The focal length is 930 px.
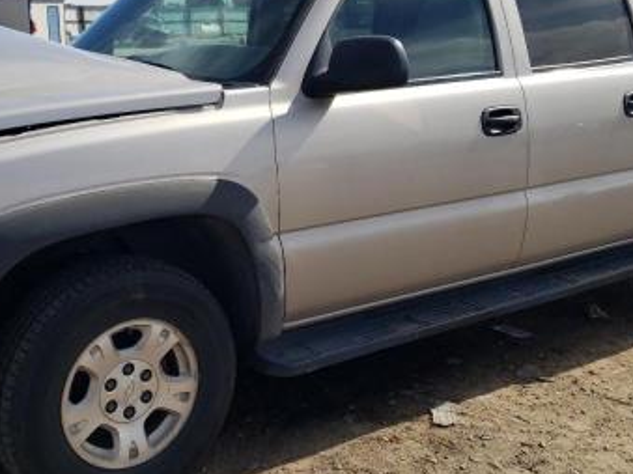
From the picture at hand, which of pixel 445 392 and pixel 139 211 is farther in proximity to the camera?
pixel 445 392

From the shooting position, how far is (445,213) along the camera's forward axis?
11.9 ft

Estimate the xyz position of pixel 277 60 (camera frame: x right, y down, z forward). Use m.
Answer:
(-0.14, -0.62, 3.24)

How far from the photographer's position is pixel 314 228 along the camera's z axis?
10.7ft

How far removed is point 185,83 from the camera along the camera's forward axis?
304 cm

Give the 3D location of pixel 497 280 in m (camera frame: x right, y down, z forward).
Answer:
(0.79, 0.19, 4.10)

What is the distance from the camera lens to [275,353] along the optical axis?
10.8 ft

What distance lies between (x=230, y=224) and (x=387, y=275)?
2.43ft

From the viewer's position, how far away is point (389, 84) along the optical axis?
3.13m

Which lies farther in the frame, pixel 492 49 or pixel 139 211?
pixel 492 49

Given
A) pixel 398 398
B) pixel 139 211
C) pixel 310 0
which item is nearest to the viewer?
pixel 139 211

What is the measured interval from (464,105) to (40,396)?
192cm

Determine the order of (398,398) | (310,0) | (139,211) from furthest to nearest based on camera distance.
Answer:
(398,398) → (310,0) → (139,211)

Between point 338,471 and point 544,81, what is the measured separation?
5.94 ft

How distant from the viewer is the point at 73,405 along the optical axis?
2838 millimetres

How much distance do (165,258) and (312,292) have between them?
0.54 metres

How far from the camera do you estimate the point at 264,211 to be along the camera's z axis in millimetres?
3115

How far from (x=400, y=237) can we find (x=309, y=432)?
2.76 ft

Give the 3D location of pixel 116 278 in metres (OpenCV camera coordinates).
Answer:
(-0.61, 0.13, 2.81)

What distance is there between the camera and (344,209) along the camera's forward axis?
131 inches

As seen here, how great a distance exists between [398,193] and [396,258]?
9.9 inches

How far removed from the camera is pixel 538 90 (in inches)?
152

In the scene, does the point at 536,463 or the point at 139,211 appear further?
the point at 536,463
